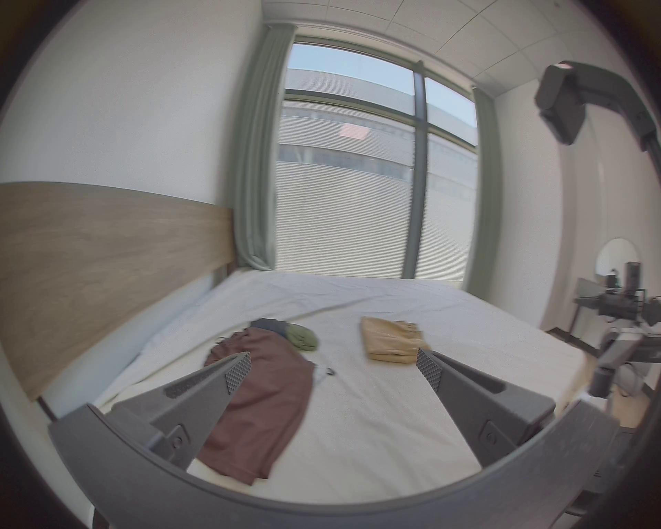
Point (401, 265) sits 1782 mm from the camera.
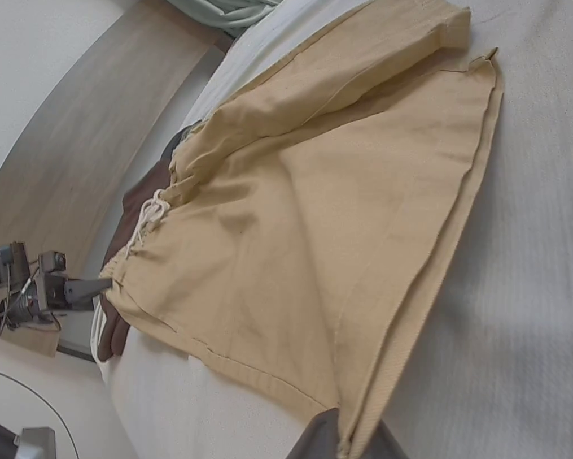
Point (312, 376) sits 136 mm from the camera.
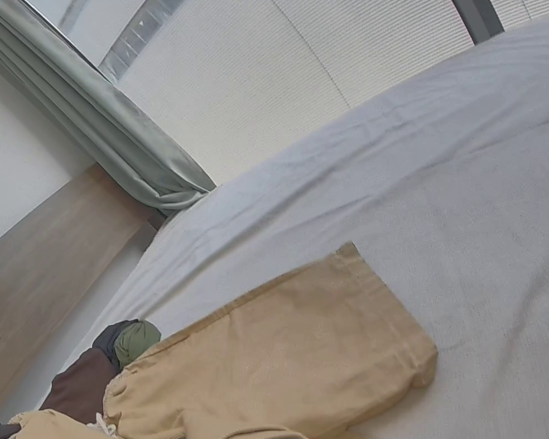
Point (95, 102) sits 1122 mm from the camera.
